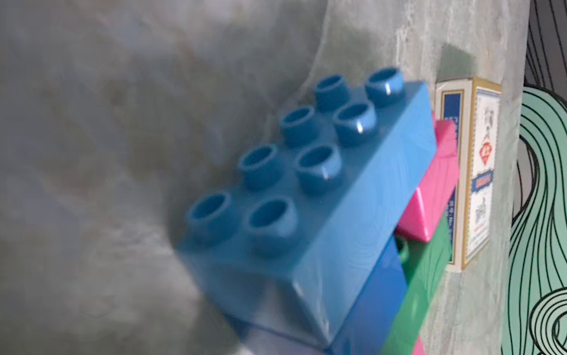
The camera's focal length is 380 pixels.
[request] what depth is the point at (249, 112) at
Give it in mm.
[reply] 98
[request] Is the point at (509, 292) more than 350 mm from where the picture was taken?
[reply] yes
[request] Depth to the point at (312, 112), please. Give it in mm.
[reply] 89
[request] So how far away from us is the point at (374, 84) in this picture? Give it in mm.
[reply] 91
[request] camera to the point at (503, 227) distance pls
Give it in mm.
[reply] 335
